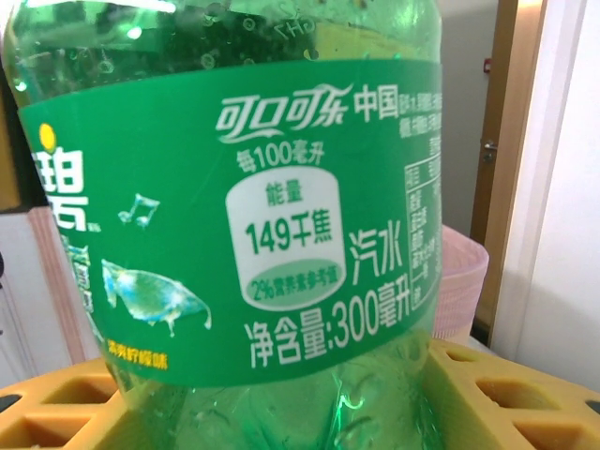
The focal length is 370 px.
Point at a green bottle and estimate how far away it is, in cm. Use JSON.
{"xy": [236, 152], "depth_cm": 4.6}
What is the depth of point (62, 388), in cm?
6.8
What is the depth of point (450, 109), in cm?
245.8
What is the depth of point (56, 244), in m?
0.667
